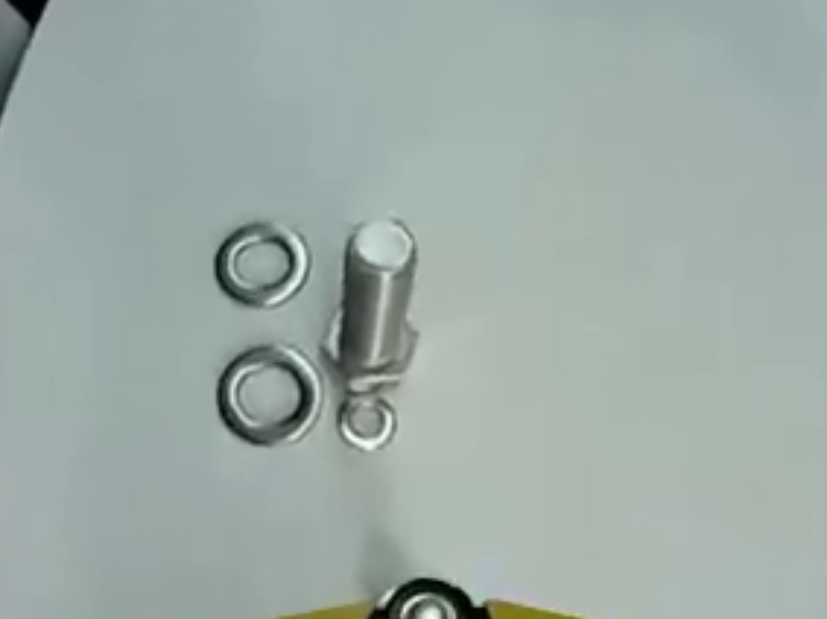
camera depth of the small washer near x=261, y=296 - 8.8 in
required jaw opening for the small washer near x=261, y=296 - 1.4 in
